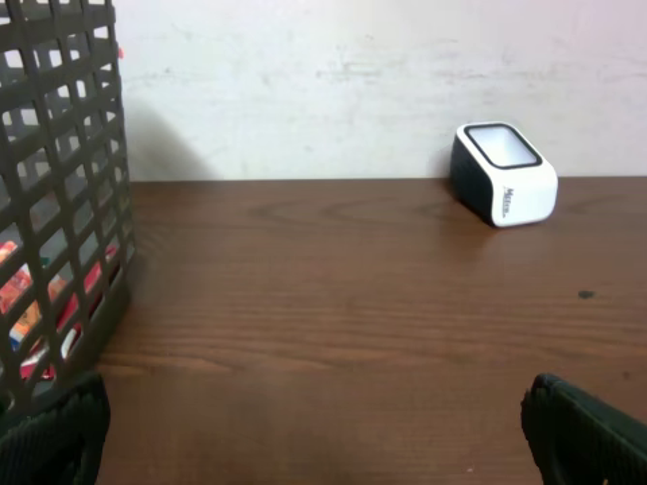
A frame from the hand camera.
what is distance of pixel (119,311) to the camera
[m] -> 0.361
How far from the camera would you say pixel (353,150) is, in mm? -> 614
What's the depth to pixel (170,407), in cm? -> 28.8
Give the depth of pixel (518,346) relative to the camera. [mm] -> 343
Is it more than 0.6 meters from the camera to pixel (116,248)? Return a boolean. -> false
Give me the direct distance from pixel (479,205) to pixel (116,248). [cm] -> 39.7
